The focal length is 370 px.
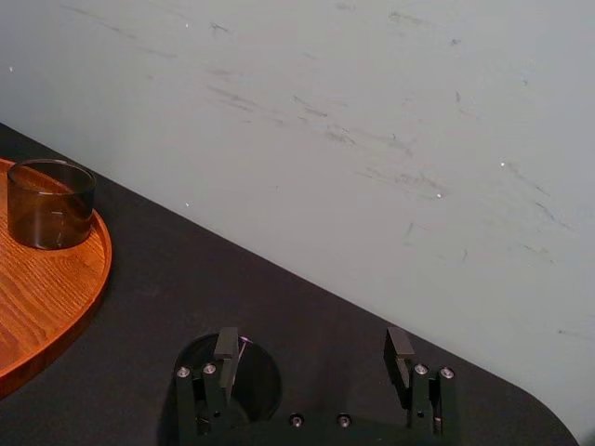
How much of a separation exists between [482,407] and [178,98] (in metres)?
0.46

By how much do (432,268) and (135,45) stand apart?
41.9 cm

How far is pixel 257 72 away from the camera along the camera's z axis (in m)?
0.39

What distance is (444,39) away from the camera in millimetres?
325

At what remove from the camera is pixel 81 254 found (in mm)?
336

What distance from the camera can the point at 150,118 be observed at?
0.44 meters

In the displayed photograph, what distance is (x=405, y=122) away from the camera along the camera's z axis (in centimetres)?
35.9

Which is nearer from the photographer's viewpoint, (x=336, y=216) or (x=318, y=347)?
(x=318, y=347)

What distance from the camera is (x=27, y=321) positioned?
0.26 meters

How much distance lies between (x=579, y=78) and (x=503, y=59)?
6.3cm

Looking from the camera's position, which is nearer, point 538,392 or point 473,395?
point 473,395

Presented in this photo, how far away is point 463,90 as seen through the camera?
13.17 inches

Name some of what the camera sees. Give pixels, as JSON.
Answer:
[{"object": "glass", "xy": [50, 212]}]

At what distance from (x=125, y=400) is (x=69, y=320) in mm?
79

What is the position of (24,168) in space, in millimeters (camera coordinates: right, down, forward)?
(-243, -53, 321)

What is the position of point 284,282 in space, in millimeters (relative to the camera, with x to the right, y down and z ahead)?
(-17, 62, 418)

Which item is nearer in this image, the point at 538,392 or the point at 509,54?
the point at 509,54

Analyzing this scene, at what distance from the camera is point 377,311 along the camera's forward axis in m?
0.43
